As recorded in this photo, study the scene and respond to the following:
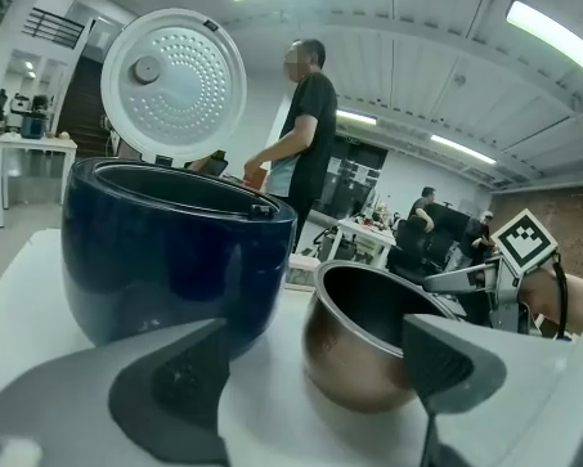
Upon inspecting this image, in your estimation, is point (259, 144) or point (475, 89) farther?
point (259, 144)

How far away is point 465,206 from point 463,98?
9.923 feet

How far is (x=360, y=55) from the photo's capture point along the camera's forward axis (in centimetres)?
182.7

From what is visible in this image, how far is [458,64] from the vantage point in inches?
46.66

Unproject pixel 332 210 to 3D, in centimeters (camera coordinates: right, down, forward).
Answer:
(112.9, -63.8, 523.5)

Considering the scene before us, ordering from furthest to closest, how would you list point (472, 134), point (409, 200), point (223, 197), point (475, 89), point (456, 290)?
point (409, 200) → point (472, 134) → point (475, 89) → point (223, 197) → point (456, 290)

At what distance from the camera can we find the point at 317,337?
0.209 metres

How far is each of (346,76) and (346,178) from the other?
107.86 inches

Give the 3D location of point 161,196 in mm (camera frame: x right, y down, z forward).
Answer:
(-212, -58, 287)

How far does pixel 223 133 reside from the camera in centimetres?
36.3

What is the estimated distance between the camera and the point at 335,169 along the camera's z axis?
16.365 feet

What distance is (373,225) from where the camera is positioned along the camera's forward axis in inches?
92.27

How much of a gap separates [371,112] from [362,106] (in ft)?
0.711

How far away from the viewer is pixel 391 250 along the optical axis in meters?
2.222

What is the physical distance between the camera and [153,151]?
0.273 m

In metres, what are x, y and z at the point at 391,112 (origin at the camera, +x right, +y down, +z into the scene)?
(1.765, -2.195, 2.845)

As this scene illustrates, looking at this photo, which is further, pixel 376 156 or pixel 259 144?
pixel 376 156

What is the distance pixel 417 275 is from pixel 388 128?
3241 millimetres

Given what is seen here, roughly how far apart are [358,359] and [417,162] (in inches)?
202.98

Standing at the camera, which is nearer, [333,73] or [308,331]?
[308,331]

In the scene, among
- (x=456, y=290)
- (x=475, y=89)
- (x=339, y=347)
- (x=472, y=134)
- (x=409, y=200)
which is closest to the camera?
(x=339, y=347)

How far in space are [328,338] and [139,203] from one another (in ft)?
0.673

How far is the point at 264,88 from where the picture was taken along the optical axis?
119.59 inches
